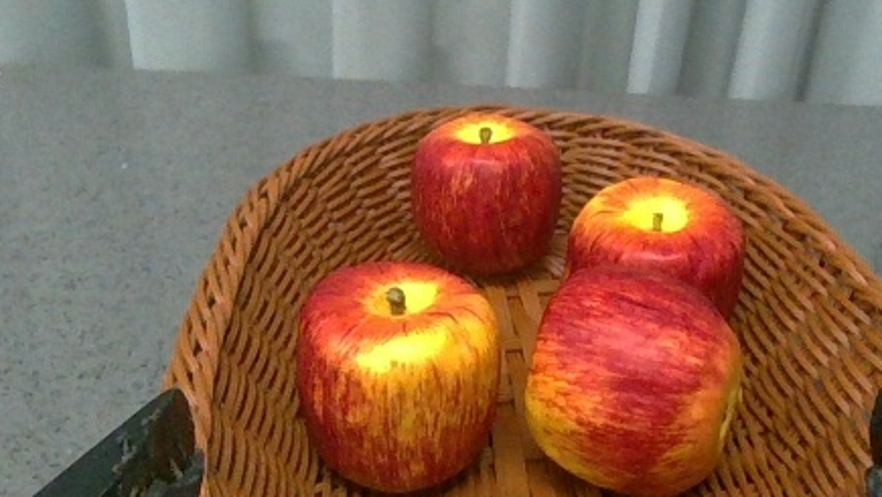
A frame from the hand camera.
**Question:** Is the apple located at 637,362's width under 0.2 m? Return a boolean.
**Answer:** True

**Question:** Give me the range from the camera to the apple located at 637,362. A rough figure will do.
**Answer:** About 24 cm

